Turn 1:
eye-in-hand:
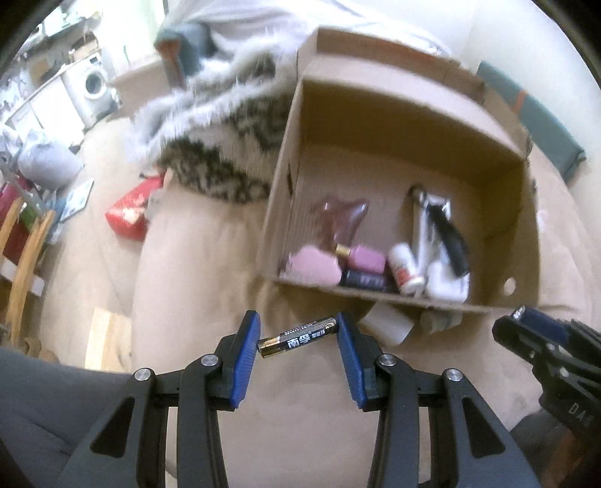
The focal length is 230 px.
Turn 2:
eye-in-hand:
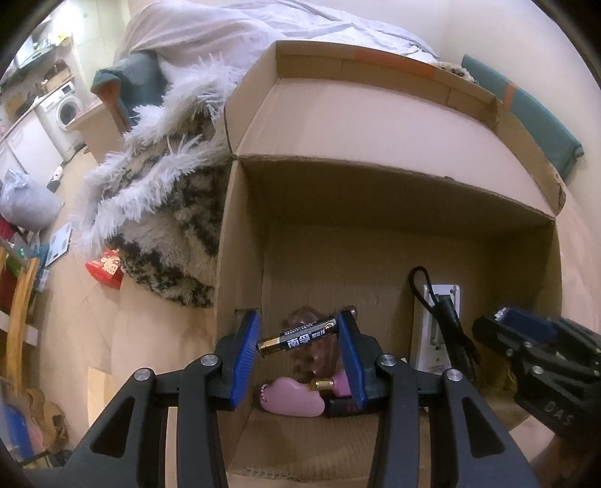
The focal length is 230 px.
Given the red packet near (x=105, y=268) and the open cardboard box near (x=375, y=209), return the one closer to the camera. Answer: open cardboard box
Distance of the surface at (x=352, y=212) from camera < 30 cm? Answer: Yes
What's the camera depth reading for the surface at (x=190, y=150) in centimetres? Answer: 17.2
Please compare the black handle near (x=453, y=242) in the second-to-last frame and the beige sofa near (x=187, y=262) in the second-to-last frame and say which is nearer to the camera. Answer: black handle
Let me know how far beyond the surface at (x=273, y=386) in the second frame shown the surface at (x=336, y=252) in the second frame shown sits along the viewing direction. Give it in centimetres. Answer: 4.0
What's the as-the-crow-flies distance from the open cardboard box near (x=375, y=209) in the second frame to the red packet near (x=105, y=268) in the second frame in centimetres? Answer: 90.2
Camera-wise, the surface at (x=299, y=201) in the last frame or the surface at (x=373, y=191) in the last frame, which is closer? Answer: surface at (x=373, y=191) in the last frame
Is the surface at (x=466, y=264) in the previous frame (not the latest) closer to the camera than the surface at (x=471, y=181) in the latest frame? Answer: No
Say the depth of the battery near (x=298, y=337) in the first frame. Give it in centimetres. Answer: 10.8
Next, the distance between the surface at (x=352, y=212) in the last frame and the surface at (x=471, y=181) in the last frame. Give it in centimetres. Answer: 9.4
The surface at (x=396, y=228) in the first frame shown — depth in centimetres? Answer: 24.8
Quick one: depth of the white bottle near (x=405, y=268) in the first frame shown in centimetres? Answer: 21.0
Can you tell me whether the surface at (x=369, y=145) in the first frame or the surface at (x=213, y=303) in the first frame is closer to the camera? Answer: surface at (x=213, y=303) in the first frame
